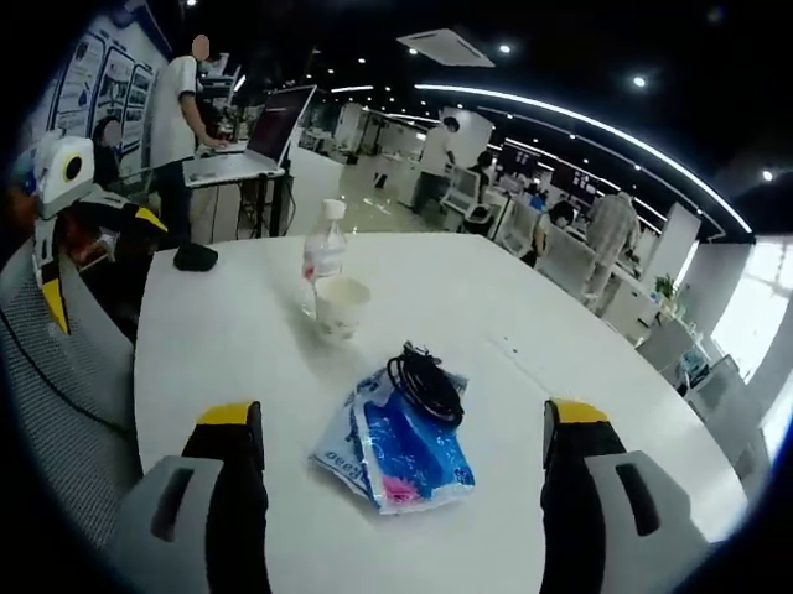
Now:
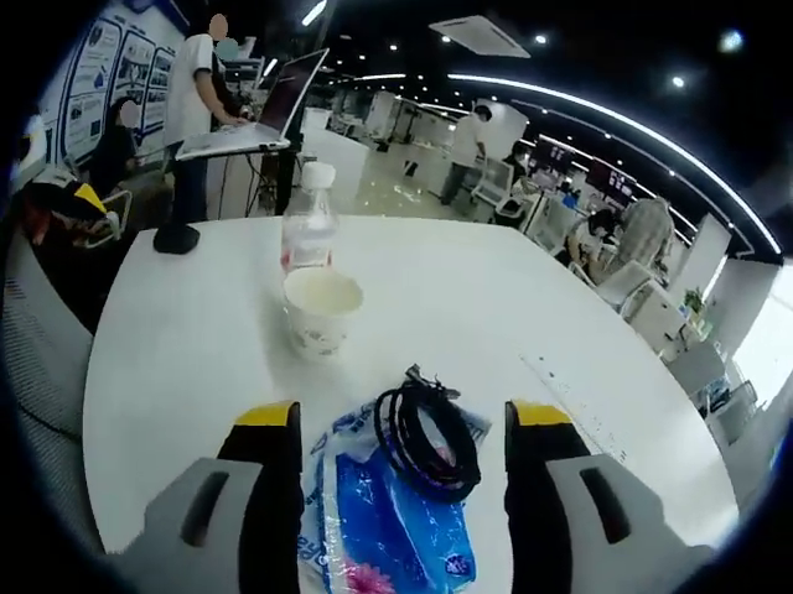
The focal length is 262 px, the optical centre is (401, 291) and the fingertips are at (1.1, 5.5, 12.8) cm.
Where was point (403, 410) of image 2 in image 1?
[407, 370]
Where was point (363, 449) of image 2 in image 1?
[382, 398]
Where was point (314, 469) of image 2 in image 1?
[348, 417]
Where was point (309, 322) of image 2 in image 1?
[335, 313]
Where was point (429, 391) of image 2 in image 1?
[421, 358]
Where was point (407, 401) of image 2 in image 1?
[407, 364]
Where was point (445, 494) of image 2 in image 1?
[445, 423]
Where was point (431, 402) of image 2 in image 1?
[424, 365]
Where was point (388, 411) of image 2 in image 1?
[397, 370]
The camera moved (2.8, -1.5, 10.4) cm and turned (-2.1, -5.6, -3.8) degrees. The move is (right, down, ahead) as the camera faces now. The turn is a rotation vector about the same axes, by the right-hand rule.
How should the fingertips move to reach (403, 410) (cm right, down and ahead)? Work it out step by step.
In image 1: (407, 370)
Lens distortion: too large to triangulate
Depth ≈ 19.6 cm
Right of the camera ≈ 0.1 cm
Down from the camera ≈ 9.6 cm
Offset = (right, down, depth) - fingertips = (0.1, 9.6, 19.6) - (1.1, 5.5, 12.8) = (-1.0, 4.1, 6.8) cm
Between the fingers? no
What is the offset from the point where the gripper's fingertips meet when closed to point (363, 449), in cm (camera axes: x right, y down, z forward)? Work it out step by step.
In image 1: (382, 398)
Lens distortion: too large to triangulate
Depth ≈ 17.2 cm
Right of the camera ≈ -2.9 cm
Down from the camera ≈ 12.0 cm
Offset = (right, down, depth) - fingertips = (-2.9, 12.0, 17.2) - (1.1, 5.5, 12.8) = (-4.0, 6.5, 4.4) cm
Between the fingers? no
